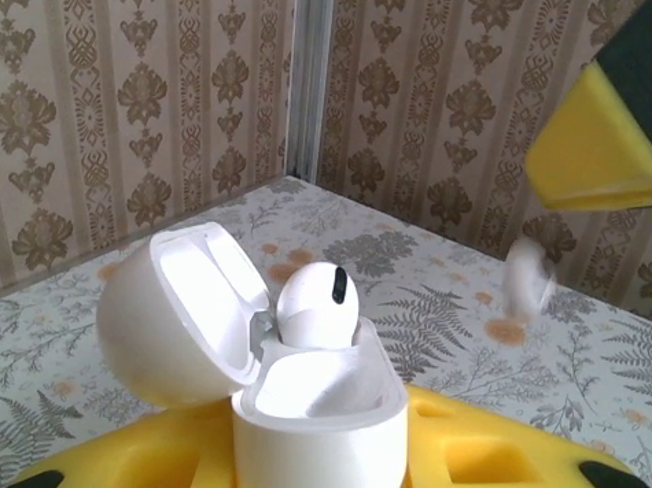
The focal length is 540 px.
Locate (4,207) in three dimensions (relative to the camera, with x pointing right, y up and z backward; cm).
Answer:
(-32.5, 3.7, -52.5)

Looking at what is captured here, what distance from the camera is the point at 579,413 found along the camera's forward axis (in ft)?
1.536

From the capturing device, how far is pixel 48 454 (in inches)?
15.02

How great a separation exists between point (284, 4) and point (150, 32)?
0.230m

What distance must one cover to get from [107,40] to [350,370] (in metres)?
0.570

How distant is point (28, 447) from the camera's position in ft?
1.254

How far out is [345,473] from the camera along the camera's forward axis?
0.059 meters

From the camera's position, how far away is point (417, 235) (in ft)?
2.330

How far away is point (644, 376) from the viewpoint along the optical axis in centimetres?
51.8

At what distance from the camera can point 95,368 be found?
45.3 centimetres

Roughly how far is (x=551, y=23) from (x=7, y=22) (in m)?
0.563

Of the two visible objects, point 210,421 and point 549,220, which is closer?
point 210,421

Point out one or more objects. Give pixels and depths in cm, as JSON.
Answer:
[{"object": "open white charging case", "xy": [319, 432], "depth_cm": 5.8}]

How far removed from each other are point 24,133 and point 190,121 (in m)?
0.214

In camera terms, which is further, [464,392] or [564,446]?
[464,392]

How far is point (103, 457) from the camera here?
6.8cm

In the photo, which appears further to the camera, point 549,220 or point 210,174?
point 210,174

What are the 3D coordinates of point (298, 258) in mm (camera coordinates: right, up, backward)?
(-33, -16, -632)
